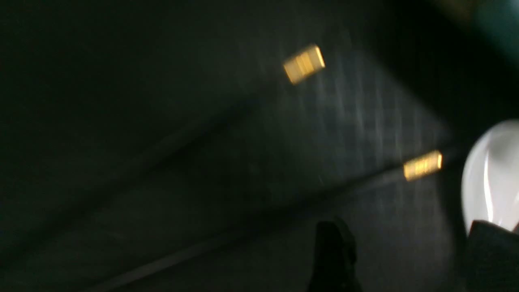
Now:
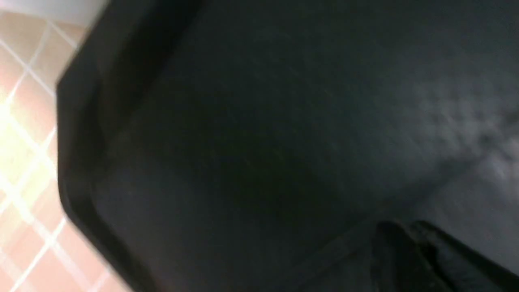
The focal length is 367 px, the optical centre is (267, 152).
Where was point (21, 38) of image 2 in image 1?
out of view
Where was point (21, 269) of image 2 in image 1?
out of view
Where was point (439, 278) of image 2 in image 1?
on the gripper
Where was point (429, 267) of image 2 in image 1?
on the gripper
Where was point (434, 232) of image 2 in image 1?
on the gripper
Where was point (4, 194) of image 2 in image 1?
out of view
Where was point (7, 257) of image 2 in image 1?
out of view
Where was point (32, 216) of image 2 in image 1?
out of view
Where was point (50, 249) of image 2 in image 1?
out of view
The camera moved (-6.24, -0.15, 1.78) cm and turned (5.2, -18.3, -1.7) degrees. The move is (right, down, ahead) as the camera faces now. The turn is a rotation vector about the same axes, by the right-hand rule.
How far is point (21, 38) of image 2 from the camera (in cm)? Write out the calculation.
Match in image 1: out of view, so can't triangulate
Depth ≈ 26.5 cm
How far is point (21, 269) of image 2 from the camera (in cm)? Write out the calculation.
Match in image 1: out of view, so can't triangulate
Depth ≈ 27.3 cm
